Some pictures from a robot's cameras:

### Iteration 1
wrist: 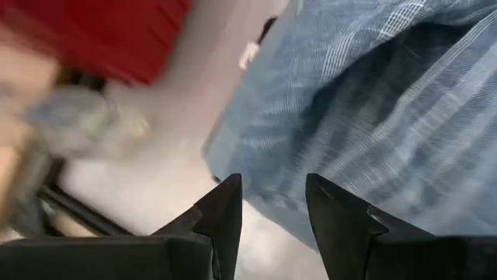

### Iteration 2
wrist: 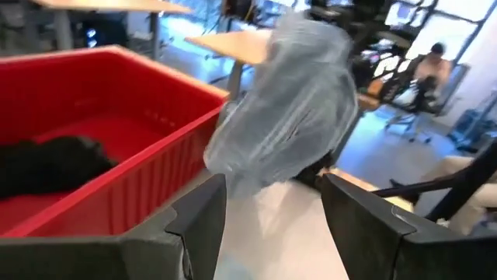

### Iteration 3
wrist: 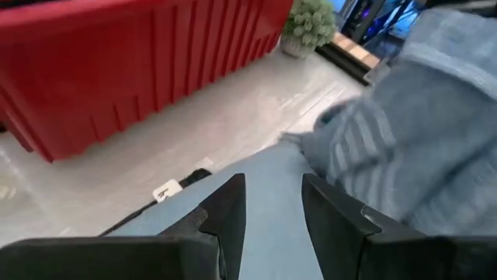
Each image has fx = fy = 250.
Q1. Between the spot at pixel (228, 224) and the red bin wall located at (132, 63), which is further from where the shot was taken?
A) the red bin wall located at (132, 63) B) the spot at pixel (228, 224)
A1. A

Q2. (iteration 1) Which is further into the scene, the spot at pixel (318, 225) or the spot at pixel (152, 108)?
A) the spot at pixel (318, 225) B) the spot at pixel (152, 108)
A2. B

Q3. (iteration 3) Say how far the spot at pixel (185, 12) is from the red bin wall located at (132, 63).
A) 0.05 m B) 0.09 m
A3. B

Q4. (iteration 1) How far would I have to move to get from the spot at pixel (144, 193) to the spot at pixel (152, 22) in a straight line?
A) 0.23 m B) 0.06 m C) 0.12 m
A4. A

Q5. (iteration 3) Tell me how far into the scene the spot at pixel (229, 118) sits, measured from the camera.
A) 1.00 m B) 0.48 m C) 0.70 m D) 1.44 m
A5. B

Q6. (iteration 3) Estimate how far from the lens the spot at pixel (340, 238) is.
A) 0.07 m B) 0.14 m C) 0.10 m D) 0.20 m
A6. A

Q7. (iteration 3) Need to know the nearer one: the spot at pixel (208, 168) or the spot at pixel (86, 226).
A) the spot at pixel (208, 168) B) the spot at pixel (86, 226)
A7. B

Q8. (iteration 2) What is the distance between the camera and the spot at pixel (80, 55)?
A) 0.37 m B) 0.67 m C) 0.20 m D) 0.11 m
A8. B

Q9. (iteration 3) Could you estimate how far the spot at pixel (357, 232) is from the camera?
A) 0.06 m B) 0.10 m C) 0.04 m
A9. A

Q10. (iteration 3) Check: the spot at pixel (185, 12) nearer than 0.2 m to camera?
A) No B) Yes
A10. A

